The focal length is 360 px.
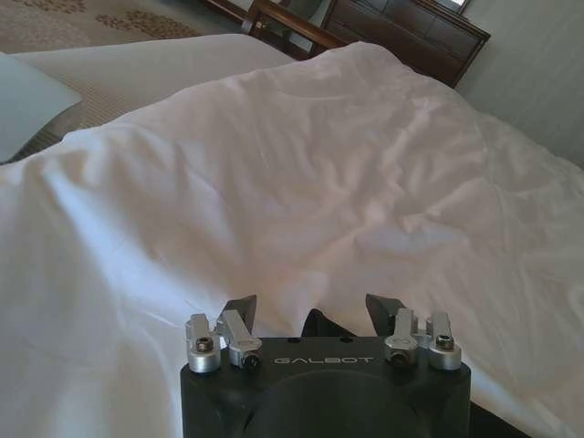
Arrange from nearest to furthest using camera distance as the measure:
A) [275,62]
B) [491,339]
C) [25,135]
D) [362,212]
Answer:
1. [491,339]
2. [362,212]
3. [25,135]
4. [275,62]

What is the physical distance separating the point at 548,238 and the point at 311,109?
0.438 m

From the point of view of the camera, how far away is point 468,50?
8.264 feet

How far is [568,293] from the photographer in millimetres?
470

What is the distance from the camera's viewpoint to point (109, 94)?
27.33 inches

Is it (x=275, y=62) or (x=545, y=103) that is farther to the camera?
(x=545, y=103)

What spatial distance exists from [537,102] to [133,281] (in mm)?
3544

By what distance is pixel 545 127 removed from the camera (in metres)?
2.970

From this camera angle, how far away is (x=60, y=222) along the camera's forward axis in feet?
0.695

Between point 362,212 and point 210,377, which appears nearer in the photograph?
point 210,377

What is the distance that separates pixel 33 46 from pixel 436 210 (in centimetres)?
187.6

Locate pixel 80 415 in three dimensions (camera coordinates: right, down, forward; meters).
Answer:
(-0.100, 0.090, 0.168)

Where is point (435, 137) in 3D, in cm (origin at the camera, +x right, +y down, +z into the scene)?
(29.7, -18.2, 75.6)

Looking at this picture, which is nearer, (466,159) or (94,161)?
(94,161)

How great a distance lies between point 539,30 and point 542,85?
1.324ft

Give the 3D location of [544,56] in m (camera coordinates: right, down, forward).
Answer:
(1.923, -1.291, 2.756)

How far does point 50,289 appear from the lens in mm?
190

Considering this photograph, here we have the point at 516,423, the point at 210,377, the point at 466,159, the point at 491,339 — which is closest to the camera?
the point at 210,377

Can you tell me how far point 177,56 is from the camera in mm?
980

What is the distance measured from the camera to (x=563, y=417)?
304 millimetres

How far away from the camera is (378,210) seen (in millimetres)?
410

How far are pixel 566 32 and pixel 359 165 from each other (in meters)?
3.180

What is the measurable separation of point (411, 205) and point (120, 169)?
13.69 inches
